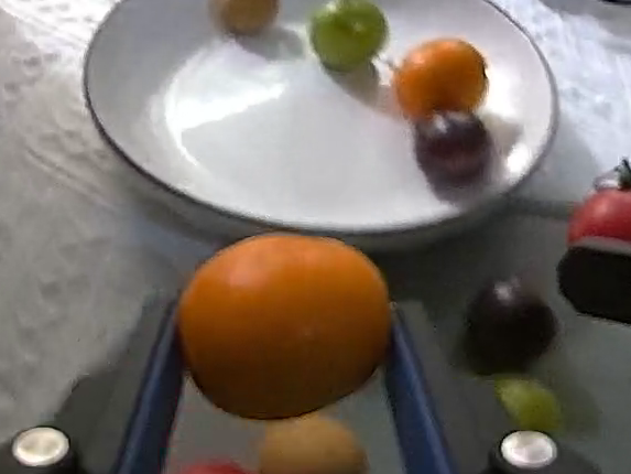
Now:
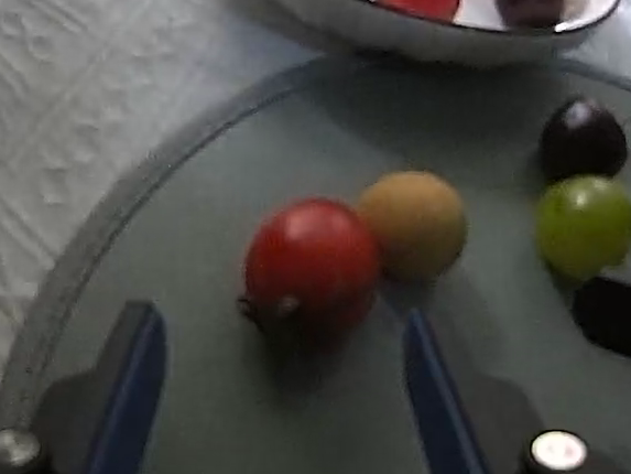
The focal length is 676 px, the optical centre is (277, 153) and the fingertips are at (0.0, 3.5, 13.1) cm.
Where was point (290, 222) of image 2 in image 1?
out of view
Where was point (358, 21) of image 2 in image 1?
[248, 229]
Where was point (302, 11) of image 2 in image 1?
[192, 220]
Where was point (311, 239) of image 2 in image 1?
out of view
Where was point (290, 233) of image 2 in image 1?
out of view
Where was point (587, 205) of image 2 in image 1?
[512, 399]
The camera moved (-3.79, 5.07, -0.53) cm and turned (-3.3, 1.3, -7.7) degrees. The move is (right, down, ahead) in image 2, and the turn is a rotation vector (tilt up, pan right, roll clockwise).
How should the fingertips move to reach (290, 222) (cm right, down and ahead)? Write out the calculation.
In image 1: out of view, so can't triangulate
Depth: about 14.5 cm
Right of the camera = (x - centre x) * depth / focal length = (290 - 277) * 14.5 / 676 = 0.3 cm
Down from the camera = (y - centre y) * depth / focal length = (222 - 153) * 14.5 / 676 = 1.5 cm
Offset = (right, down, depth) - fingertips = (0.3, 1.5, 14.5) - (0.0, 3.5, 13.1) = (0.3, -2.0, 1.4) cm
Would closing now pinch that exact spot? no
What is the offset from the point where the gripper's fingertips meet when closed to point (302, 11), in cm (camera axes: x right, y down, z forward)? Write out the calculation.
In image 1: (192, 220)
Lens distortion: small
Corrected for the turn = (192, 220) rotated by (3.3, -1.3, 7.7) degrees = (171, 168)
Disparity in y = 168 - 11 = 157 px
Pixels from centre = 168 - 153 = 15 px
Depth = (focal length * move down - pixels from centre * move ahead) / disparity = (676 * 5.07 - 15 * (-0.53)) / 157 = (3427.32 - (-7.95)) / 157 = 3435.27 / 157 = 21.9 cm
Right of the camera = (x - centre x) * depth / focal length = (302 - 277) * 21.9 / 676 = 0.8 cm
Down from the camera = (y - centre y) * depth / focal length = (11 - 153) * 21.9 / 676 = -4.6 cm
Offset = (right, down, depth) - fingertips = (0.8, -4.6, 21.9) - (0.0, 3.5, 13.1) = (0.8, -8.1, 8.8) cm
Would closing now pinch that exact spot? no
